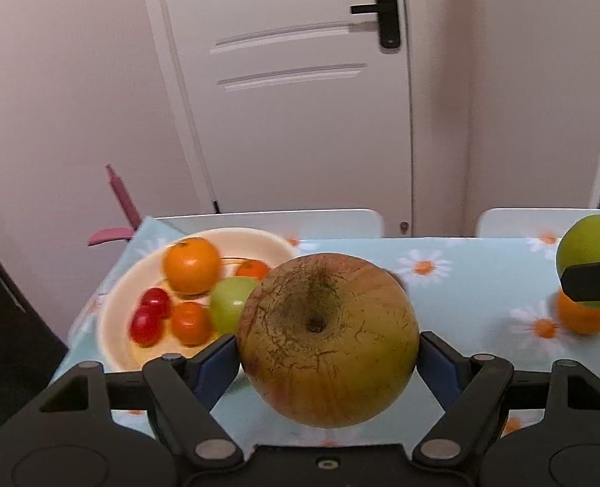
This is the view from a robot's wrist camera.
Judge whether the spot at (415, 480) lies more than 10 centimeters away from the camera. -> No.
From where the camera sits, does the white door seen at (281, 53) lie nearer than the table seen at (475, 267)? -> No.
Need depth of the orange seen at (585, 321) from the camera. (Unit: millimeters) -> Approx. 239 millimeters.
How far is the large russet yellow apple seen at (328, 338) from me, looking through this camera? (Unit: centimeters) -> Approx. 12.4 centimeters.
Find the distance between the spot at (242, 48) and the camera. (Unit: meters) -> Approx. 1.108 meters.
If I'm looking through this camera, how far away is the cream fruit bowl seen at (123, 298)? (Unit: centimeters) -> Approx. 35.3 centimeters.
